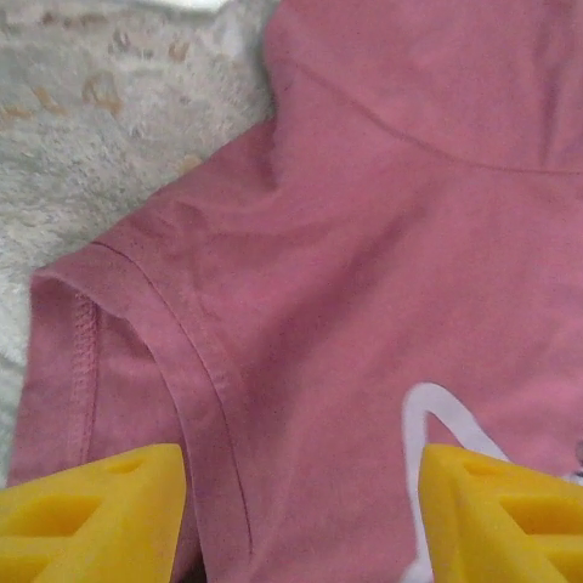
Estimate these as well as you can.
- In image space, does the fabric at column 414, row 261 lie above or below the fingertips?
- In the frame, the fabric at column 414, row 261 is above the fingertips.
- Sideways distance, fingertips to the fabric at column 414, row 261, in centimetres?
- Roughly 4.9 cm to the right for the fabric at column 414, row 261.
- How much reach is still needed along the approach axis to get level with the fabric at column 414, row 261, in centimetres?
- Around 12.3 cm forward.
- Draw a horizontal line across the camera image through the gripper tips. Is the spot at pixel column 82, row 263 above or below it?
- In the camera image, the spot at pixel column 82, row 263 is above the gripper tips.
